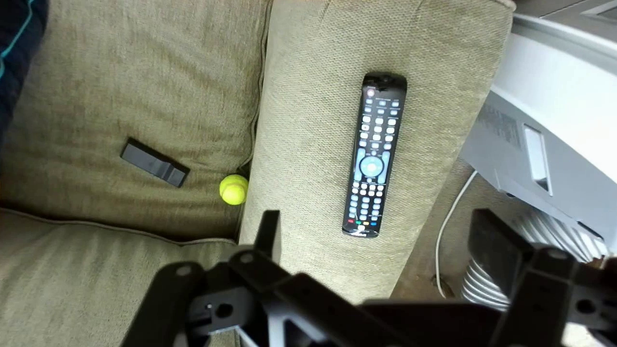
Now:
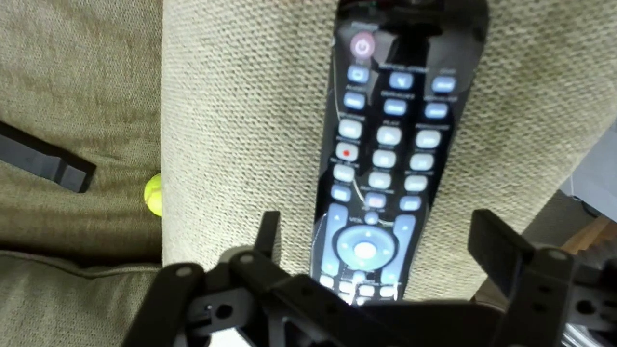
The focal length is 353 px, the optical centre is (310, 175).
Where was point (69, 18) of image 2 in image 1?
[193, 78]
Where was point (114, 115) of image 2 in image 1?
[207, 136]
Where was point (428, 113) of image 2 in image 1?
[390, 113]
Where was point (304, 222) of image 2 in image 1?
[344, 165]
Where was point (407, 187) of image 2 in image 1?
[385, 139]
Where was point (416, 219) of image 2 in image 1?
[389, 153]
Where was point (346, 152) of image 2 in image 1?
[364, 127]
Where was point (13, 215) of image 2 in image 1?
[128, 204]
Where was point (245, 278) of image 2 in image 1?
on the gripper
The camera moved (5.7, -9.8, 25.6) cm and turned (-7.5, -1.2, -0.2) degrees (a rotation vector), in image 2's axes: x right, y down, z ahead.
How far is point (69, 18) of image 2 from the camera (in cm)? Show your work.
Match in image 1: (193, 78)
Lens distortion: small
Without the rotation = (193, 78) rotated by (7.5, 1.2, 0.2) degrees = (196, 27)
Disparity in x = 196 - 69 = 127 px
Pixels from centre = 196 - 310 = -114 px
Depth = (focal length × move right - pixels from centre × move ahead) / disparity = (353 × 5.7 - (-114) × 25.6) / 127 = (2012.1 - (-2918.4)) / 127 = 4930.5 / 127 = 38.8 cm
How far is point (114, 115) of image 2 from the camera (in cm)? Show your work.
Match in image 1: (207, 136)
Lens distortion: small
Without the rotation = (207, 136) rotated by (7.5, 1.2, 0.2) degrees = (213, 88)
Disparity in x = 213 - 114 = 99 px
Pixels from centre = 213 - 310 = -97 px
Depth = (focal length × move right - pixels from centre × move ahead) / disparity = (353 × 5.7 - (-97) × 25.6) / 99 = (2012.1 - (-2483.2)) / 99 = 4495.3 / 99 = 45.4 cm
